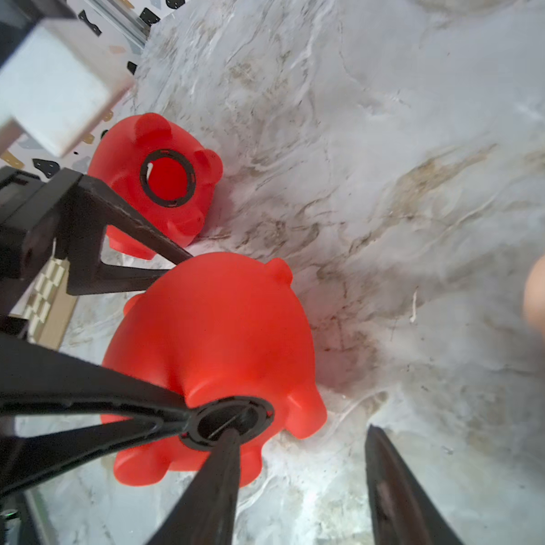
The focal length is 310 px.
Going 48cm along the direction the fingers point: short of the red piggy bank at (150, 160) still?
No.
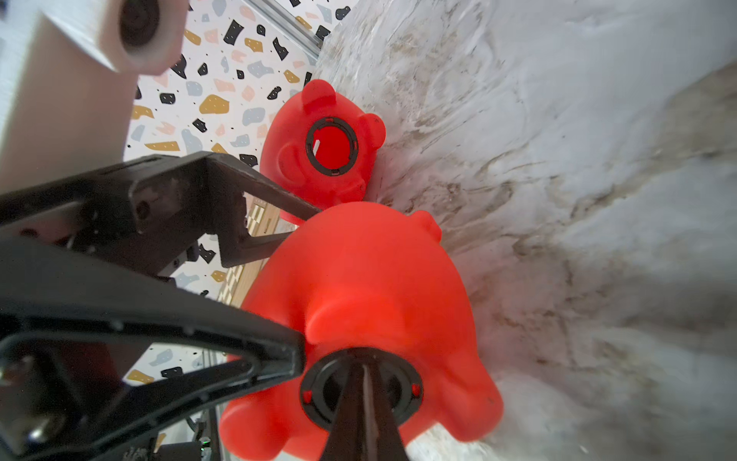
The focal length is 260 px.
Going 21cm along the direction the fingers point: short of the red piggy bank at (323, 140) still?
No.
